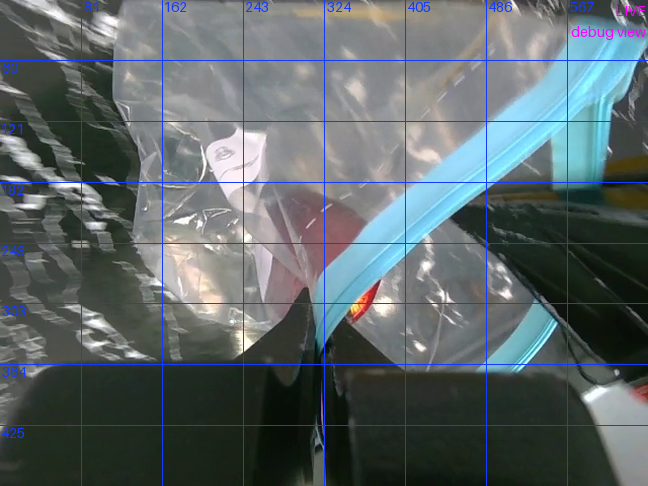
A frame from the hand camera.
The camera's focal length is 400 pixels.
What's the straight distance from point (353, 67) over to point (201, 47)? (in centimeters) 12.6 cm
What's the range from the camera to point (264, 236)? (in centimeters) 33.1 cm
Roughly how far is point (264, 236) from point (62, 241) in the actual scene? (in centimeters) 17.0 cm
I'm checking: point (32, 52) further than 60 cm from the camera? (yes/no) no
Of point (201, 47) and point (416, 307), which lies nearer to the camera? point (201, 47)
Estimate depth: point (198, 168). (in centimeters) 33.2 cm
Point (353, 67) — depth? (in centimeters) 33.7 cm
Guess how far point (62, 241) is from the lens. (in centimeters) 32.9 cm
